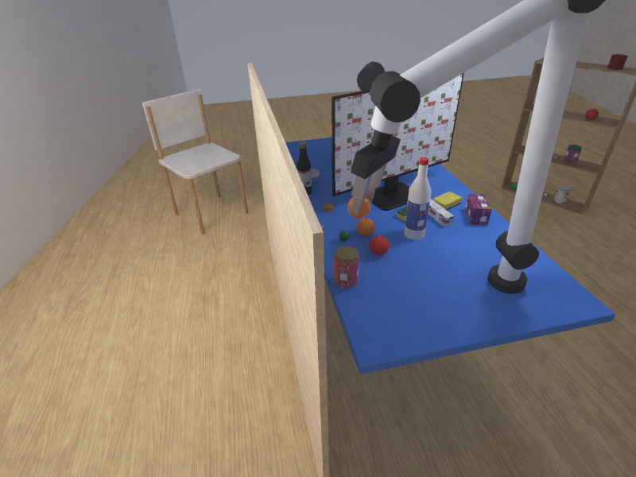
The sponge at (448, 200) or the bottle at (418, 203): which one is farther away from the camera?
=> The sponge.
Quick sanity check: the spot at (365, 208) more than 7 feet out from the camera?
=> No.
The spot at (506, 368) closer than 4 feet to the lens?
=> No.
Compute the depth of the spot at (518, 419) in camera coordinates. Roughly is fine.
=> 5 feet.
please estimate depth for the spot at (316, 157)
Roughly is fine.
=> 7 feet.
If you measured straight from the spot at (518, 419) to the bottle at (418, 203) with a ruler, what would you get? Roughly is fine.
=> 3 feet.
